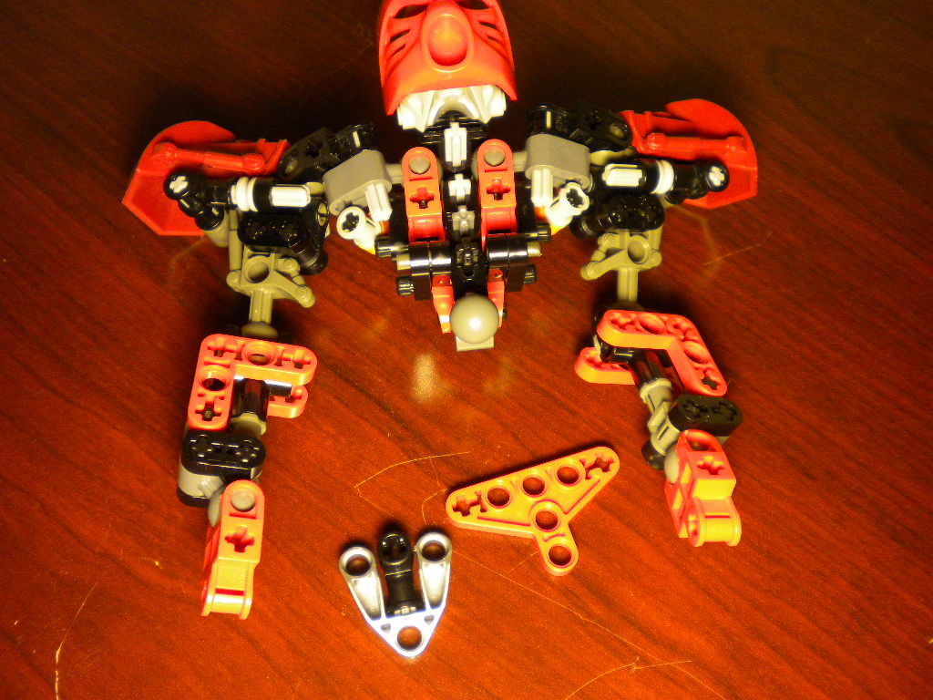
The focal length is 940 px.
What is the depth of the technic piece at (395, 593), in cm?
19.2
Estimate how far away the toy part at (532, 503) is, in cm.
20.1
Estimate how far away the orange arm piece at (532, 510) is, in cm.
20.1
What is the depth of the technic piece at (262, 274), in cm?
20.7
